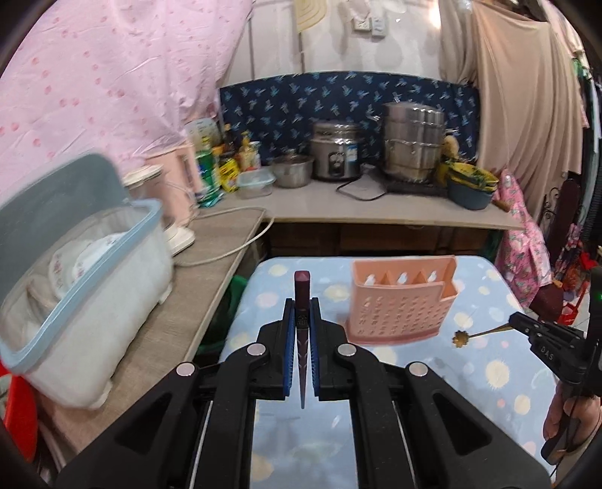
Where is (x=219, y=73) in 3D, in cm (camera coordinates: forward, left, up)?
(91.4, 43.0, 88.9)

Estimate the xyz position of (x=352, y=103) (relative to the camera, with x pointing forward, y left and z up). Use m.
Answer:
(1.000, -0.258, 0.714)

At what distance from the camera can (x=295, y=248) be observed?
940 millimetres

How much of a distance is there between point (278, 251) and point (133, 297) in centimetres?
68.8

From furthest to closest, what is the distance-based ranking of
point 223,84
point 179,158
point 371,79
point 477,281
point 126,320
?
point 223,84 → point 371,79 → point 179,158 → point 477,281 → point 126,320

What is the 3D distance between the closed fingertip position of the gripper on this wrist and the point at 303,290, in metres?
0.03

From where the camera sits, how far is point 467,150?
3.020ft

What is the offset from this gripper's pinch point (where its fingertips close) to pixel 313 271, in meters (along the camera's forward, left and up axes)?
(0.431, -0.030, -0.033)

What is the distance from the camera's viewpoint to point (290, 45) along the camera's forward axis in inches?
36.62

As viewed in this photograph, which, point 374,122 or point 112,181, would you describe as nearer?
point 112,181

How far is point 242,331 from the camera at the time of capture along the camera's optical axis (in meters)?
0.42

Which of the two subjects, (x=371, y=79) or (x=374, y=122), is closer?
(x=371, y=79)

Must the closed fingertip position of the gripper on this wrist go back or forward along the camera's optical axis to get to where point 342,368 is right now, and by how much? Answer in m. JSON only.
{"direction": "back", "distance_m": 0.061}

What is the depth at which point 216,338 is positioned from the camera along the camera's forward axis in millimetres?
619

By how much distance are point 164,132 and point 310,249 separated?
2.469 feet

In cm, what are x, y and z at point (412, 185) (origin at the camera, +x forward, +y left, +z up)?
(84.2, -45.1, 23.8)

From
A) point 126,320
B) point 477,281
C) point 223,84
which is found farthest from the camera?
point 223,84

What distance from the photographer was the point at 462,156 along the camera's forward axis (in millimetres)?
947

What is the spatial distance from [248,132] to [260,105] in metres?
0.17

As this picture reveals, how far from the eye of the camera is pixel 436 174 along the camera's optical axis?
857 millimetres

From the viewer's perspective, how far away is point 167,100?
0.67 m

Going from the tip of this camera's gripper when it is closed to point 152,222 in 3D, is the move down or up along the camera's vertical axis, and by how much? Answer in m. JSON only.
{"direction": "up", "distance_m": 0.071}

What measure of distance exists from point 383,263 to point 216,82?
3.917 ft

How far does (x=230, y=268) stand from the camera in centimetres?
48.6

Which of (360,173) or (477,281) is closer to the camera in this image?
(477,281)

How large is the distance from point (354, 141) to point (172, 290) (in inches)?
34.29

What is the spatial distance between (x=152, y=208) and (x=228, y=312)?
45.7cm
